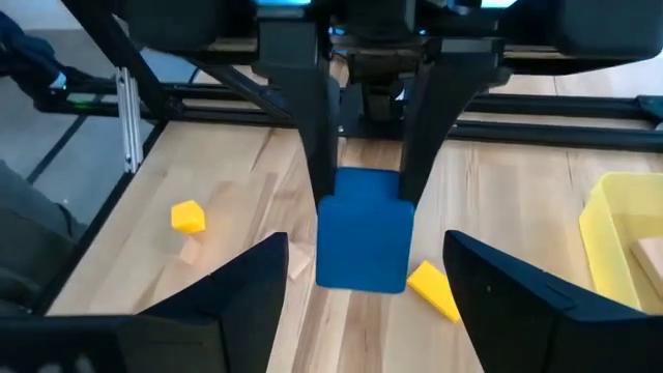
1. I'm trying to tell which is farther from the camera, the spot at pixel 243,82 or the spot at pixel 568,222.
The spot at pixel 243,82.
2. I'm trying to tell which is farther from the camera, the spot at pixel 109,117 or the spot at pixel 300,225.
The spot at pixel 109,117.
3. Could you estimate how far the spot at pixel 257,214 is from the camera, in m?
Approx. 0.442 m.
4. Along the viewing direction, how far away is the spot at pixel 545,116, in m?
Approx. 0.456 m.
